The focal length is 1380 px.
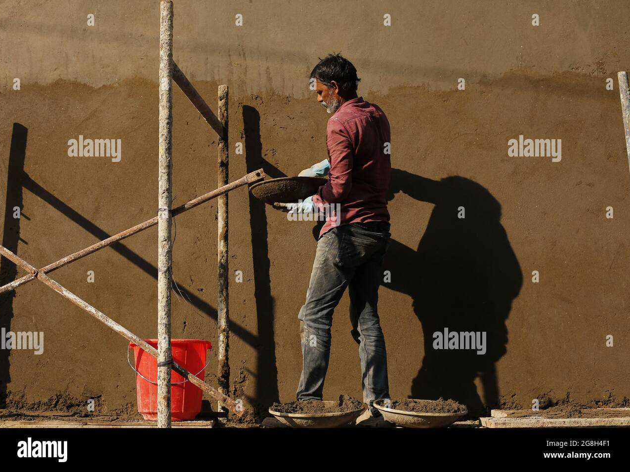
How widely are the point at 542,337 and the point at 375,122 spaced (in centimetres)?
208

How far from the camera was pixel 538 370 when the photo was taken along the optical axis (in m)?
8.99

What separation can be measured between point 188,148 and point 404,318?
1886 mm

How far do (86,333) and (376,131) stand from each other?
2673 mm

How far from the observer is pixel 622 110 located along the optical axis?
7.88m

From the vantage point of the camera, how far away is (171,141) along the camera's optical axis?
284 inches

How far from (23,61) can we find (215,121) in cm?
178

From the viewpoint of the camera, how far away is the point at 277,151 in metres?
9.38

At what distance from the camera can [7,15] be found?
32.0 ft

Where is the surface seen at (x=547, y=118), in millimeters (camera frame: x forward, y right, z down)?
(9337, 1573, -798)

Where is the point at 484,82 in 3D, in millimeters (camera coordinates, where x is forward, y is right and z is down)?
(9392, 1158, -1048)

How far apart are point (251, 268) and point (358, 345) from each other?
3.19 ft

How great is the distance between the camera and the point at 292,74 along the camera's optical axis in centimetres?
948

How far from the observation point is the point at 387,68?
945cm

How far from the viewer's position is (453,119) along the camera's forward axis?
30.7 ft

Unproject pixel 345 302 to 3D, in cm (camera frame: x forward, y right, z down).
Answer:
(917, 20, 45)

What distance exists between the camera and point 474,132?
934 centimetres
